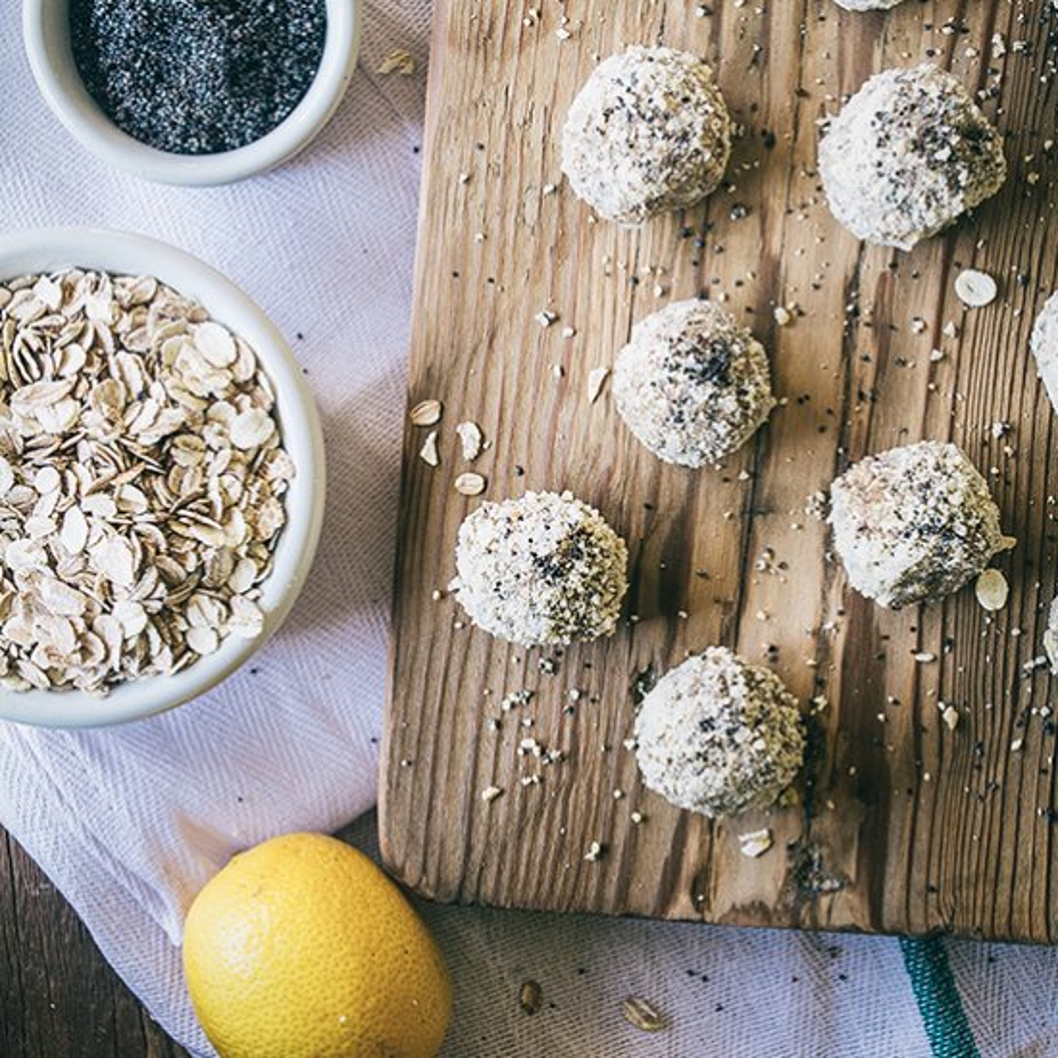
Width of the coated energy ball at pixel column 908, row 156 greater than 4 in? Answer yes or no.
No.
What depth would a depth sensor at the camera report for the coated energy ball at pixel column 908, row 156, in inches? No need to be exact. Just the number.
19
